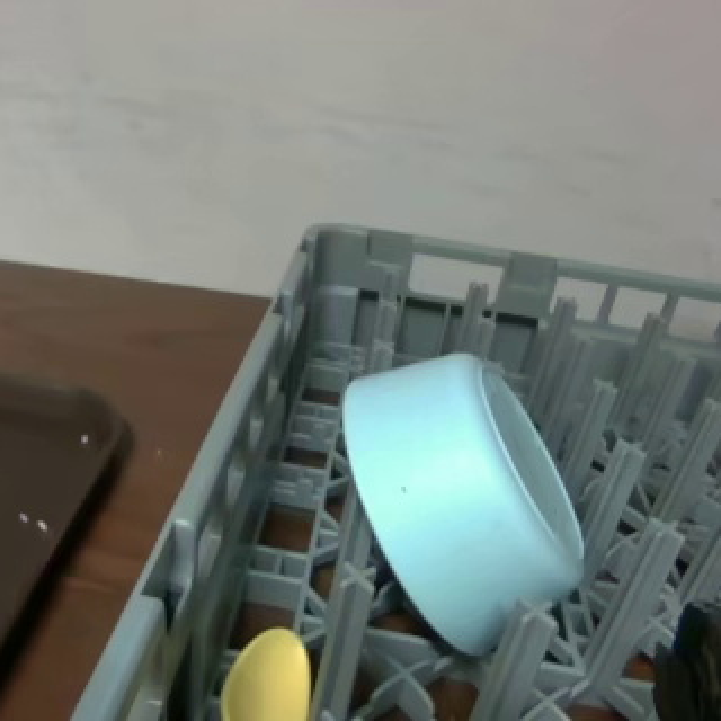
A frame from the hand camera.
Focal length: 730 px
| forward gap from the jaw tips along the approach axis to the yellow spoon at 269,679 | 0.12 m |
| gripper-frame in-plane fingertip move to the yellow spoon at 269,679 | left by 0.01 m, down by 0.12 m |
